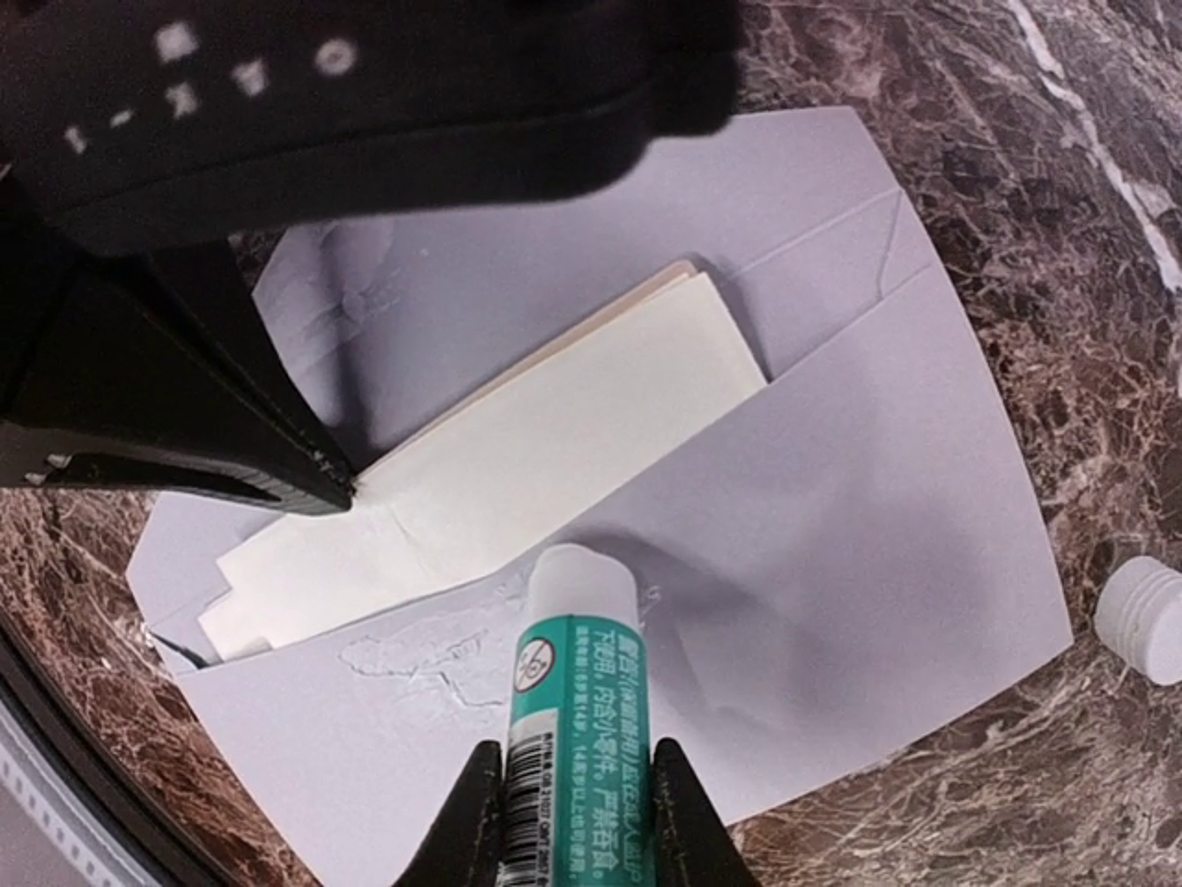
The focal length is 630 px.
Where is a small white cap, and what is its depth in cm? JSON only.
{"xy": [577, 581], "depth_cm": 11.3}
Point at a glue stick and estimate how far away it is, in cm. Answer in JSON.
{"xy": [577, 771], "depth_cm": 8.0}
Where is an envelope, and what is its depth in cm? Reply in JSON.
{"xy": [839, 553], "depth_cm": 11.8}
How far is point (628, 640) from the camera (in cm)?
10.4
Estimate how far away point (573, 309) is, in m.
0.119
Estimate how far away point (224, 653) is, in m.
0.148
